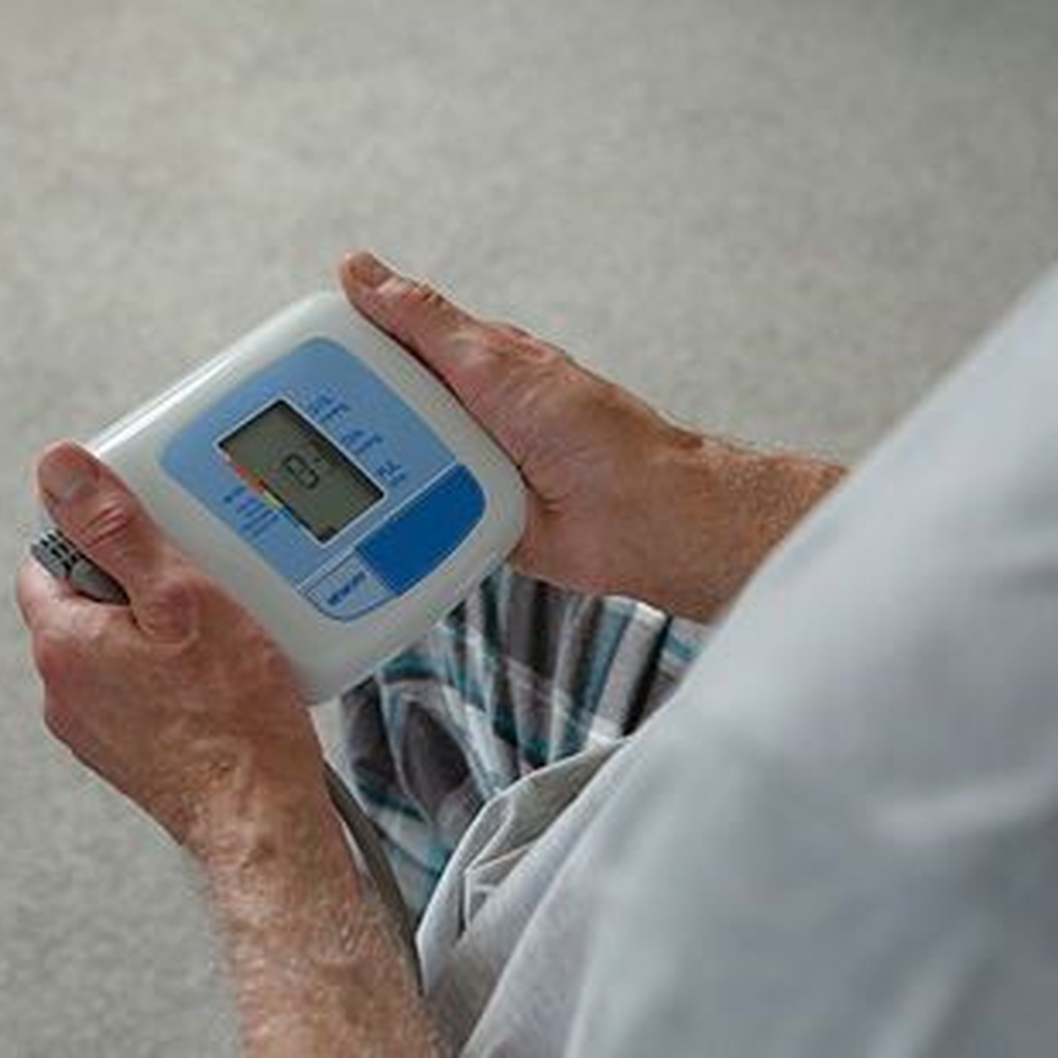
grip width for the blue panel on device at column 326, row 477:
0.095 m
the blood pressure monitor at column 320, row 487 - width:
0.133 m
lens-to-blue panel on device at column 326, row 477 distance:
0.694 m
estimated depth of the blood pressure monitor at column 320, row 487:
0.691 m
